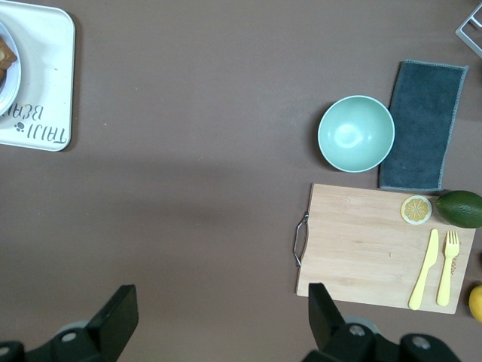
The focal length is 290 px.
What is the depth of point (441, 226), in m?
0.57
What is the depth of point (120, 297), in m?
0.13
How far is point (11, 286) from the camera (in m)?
0.64
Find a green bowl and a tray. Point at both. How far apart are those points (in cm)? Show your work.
Green bowl: at (357, 127), depth ≈ 54.8 cm
Tray: at (364, 252), depth ≈ 58.3 cm
Gap in the image plane ≈ 24.5 cm
Depth gap = 58.3 - 54.8 = 3.5 cm
Total distance = √(gap in the image plane² + depth gap²) = √(24.5² + 3.5²) = 24.7 cm
